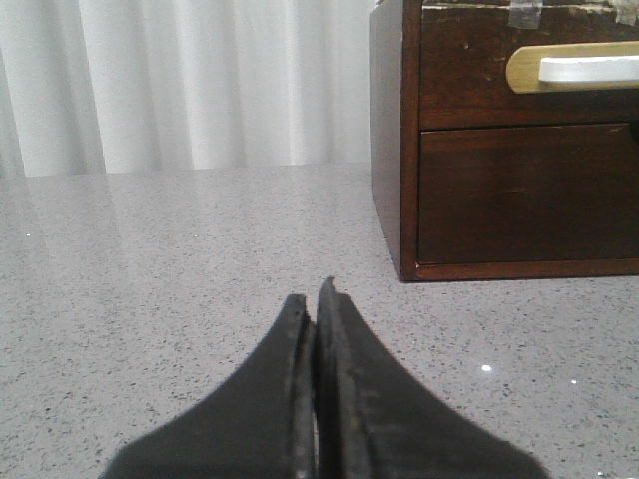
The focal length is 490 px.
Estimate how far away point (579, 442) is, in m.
0.22
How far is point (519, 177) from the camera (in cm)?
34.3
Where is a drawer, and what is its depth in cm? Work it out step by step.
Pixel: (533, 194)
Endpoints: (525, 127), (529, 260)
Apparent size = √((529 - 525)² + (260 - 127)²) = 133 px
True size ≈ 9.8 cm
Depth = focal length · true size / apparent size = 490 · 9.8 / 133 = 36.1 cm
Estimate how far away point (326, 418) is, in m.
0.09
